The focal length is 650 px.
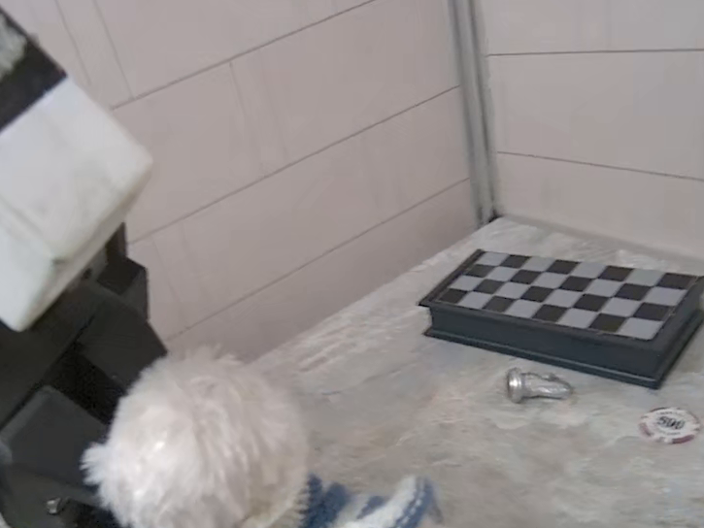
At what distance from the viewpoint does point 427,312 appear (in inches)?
30.47

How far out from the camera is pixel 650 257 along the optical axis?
782 mm

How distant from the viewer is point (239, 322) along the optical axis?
83.6 centimetres

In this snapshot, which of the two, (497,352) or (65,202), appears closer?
(65,202)

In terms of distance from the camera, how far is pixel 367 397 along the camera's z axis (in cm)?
65.8

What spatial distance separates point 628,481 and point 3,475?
1.546 ft

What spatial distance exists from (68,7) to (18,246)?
2.166 ft

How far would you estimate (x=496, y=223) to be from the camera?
94.4 centimetres

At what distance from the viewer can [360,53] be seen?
85.6 cm

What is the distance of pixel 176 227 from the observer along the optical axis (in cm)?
76.8

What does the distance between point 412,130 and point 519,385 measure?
42.5 cm

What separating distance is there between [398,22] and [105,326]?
77.6 cm

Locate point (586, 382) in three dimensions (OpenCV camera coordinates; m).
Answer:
(0.209, 0.106, 0.604)

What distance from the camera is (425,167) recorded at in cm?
94.6

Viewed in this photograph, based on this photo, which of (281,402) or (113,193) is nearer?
(113,193)

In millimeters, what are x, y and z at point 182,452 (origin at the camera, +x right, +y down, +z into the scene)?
(-36, 37, 129)

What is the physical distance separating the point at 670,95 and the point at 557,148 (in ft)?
0.52

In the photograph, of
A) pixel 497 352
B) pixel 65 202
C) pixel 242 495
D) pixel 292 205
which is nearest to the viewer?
pixel 65 202

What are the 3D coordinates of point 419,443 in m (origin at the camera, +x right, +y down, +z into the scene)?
(0.058, 0.155, 0.583)

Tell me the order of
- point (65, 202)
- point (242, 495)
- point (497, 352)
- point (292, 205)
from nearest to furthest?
1. point (65, 202)
2. point (242, 495)
3. point (497, 352)
4. point (292, 205)

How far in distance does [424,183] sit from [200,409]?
2.739ft

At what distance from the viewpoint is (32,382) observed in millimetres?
150
